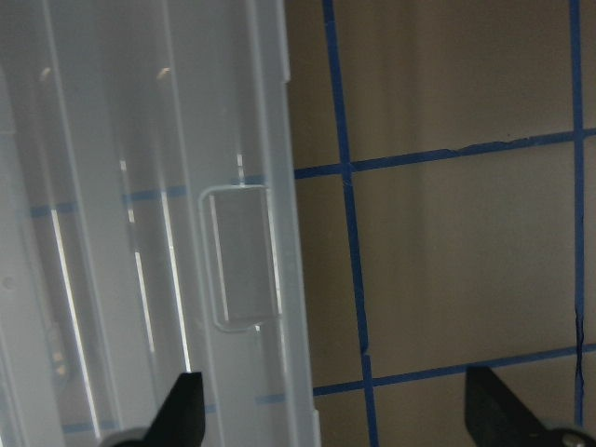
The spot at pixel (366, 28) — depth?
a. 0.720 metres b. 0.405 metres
b. 0.405 metres
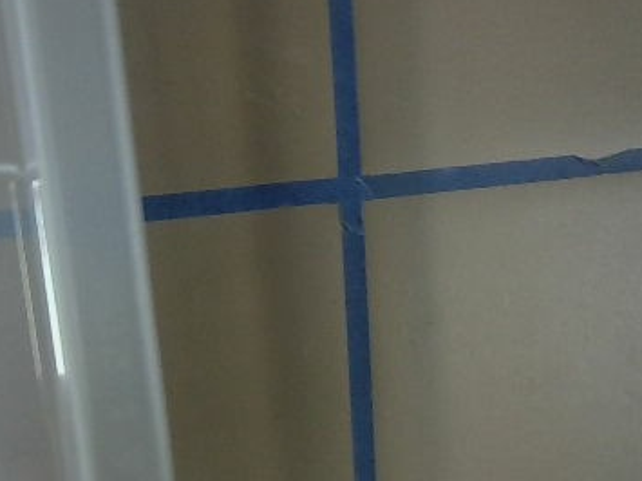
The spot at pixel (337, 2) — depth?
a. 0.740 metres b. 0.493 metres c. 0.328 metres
c. 0.328 metres
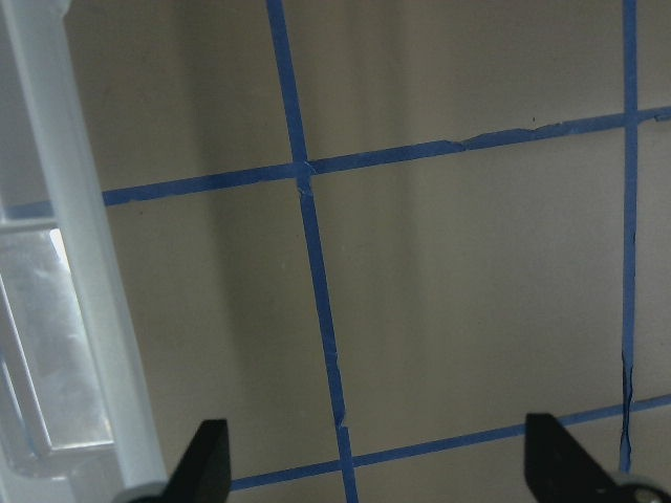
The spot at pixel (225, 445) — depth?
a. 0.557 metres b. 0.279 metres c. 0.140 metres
c. 0.140 metres
